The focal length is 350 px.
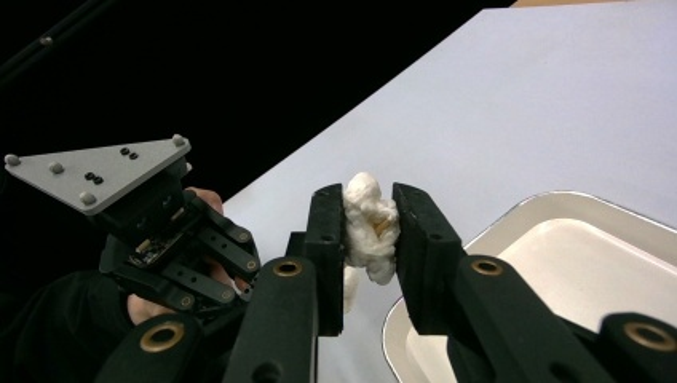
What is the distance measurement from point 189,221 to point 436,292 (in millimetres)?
180

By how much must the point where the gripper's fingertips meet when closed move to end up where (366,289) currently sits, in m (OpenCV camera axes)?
(0.013, 0.068, 0.148)

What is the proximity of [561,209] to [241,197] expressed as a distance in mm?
402

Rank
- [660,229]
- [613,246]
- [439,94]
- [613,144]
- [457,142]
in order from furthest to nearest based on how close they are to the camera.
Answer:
[439,94], [457,142], [613,144], [613,246], [660,229]

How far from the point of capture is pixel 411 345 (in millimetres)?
209

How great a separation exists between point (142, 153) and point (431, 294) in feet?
0.536

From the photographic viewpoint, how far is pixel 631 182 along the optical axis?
209mm

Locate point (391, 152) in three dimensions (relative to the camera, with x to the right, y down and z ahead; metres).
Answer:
(0.059, -0.042, 0.377)

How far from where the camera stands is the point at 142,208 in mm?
182

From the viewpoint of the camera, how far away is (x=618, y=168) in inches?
8.68

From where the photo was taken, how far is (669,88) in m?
0.243

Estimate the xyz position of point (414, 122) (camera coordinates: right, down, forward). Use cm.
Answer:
(8.8, -7.9, 39.7)

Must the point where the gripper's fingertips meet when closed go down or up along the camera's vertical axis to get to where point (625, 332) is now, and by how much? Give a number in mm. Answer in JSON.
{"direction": "down", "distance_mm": 16}

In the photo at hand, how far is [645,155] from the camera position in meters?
0.217

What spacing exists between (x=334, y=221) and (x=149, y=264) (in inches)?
6.24

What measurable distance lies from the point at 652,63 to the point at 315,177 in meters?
0.326

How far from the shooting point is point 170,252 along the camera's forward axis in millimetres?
205

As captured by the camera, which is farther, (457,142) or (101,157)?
(457,142)

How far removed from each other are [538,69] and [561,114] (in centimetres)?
8.5

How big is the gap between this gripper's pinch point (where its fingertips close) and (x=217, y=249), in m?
0.130

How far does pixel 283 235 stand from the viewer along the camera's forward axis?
374 millimetres

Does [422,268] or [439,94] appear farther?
[439,94]

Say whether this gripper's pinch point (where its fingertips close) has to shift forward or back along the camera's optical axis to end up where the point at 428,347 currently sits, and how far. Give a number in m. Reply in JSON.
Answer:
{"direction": "forward", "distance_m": 0.090}

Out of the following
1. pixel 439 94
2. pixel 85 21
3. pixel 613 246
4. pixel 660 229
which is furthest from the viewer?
pixel 85 21

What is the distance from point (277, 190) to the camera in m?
0.460

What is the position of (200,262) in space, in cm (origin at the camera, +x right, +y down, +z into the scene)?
(-8.7, 4.5, 21.9)

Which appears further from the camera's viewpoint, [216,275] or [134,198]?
[216,275]
